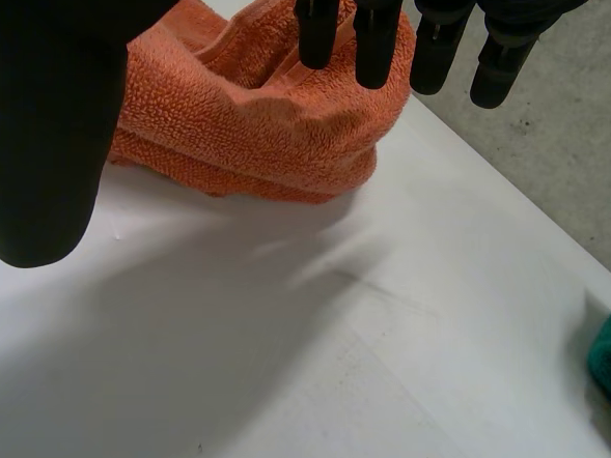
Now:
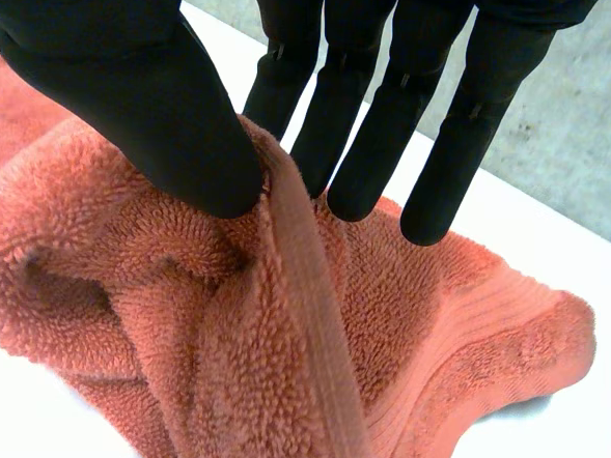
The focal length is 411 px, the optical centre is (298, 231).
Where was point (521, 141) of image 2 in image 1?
[518, 134]
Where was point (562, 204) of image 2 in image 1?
[540, 197]
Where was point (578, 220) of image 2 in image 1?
[550, 214]
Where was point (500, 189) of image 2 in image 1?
[491, 173]
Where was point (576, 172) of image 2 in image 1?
[559, 171]
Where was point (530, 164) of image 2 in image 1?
[522, 157]
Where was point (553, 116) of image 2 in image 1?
[551, 117]
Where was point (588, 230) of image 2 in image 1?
[557, 224]
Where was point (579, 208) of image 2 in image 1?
[554, 204]
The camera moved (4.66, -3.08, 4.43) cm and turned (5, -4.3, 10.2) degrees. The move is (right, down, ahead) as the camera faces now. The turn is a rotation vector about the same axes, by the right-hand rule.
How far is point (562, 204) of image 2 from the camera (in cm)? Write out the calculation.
Same point in image 1: (540, 197)
Lens distortion: small
Corrected for the turn = (540, 197) rotated by (-5, 4.3, -10.2) degrees = (574, 185)
Parallax in y = 185 − 204 = -19 px
Pixels from centre = 185 − 231 = -46 px
Depth = (focal length × move down − pixels from centre × move ahead) / parallax = (411 × (-3.08) − (-46) × 4.43) / (-19) = (-1265.88 − (-203.78)) / (-19) = -1062.1 / (-19) = 55.9 cm
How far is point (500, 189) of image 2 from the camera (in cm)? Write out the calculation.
Same point in image 1: (491, 173)
Lens distortion: small
Corrected for the turn = (491, 173) rotated by (-5, 4.3, -10.2) degrees = (517, 171)
Parallax in y = 171 − 189 = -18 px
Pixels from centre = 171 − 231 = -60 px
Depth = (focal length × move down − pixels from centre × move ahead) / parallax = (411 × (-3.08) − (-60) × 4.43) / (-18) = (-1265.88 − (-265.8)) / (-18) = -1000.08 / (-18) = 55.6 cm
